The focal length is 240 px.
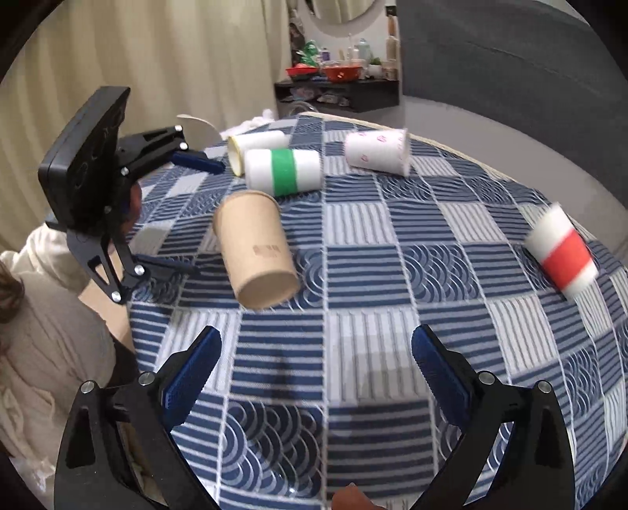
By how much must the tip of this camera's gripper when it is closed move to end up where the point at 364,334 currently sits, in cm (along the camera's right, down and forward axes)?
(3.8, 1.9, 4.5)

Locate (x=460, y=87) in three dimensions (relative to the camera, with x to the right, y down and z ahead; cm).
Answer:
(58.0, -68.2, 62.3)

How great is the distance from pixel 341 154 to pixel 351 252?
0.23 m

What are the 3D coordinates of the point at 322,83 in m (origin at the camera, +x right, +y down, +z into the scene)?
(0.040, -0.771, 0.841)

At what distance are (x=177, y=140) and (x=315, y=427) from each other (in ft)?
0.86

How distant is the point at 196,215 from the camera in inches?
12.33

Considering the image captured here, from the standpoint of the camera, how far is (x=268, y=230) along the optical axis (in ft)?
0.61

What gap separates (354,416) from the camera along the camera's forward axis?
0.13 metres

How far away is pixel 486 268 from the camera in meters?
0.20

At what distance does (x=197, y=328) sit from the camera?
191mm

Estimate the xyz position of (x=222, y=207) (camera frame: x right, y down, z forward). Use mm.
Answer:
(-80, -48, 200)

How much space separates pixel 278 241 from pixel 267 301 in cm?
5.0

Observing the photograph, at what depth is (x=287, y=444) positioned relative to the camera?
12.4 centimetres

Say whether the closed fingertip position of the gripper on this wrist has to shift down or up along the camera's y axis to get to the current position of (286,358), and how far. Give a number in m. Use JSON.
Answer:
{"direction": "down", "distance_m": 0.036}

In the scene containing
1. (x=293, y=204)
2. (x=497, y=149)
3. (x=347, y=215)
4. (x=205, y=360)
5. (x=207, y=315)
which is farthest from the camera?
(x=497, y=149)

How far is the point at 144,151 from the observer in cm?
16.3

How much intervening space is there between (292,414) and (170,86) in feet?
4.34

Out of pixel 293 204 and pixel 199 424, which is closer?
pixel 199 424

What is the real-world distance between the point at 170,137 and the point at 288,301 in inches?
7.63

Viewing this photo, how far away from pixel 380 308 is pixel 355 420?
9.0cm

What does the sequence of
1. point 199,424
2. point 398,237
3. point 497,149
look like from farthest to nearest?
point 497,149 > point 398,237 > point 199,424

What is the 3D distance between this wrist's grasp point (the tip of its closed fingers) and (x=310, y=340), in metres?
0.05

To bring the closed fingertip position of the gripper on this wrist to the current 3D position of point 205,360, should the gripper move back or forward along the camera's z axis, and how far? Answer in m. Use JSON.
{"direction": "back", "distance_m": 0.036}

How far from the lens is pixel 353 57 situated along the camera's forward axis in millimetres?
887

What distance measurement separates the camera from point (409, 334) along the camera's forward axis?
168 millimetres

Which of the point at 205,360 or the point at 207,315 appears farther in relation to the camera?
the point at 207,315

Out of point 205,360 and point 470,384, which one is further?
point 205,360
